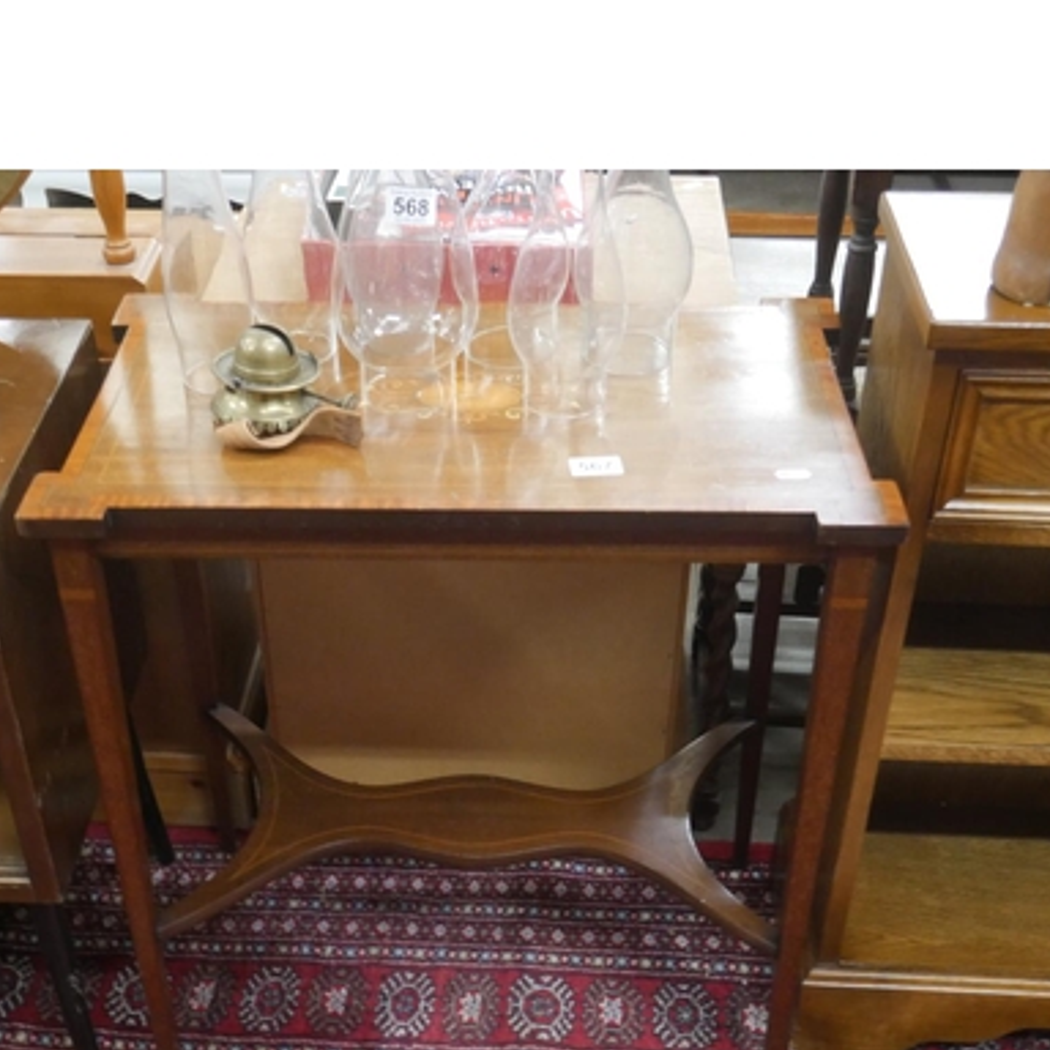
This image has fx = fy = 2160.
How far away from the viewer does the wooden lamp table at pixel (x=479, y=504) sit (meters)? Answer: 1.60 m.
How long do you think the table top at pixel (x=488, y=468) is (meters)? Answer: 0.63 m.
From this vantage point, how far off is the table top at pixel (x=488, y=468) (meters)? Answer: 1.64 m.
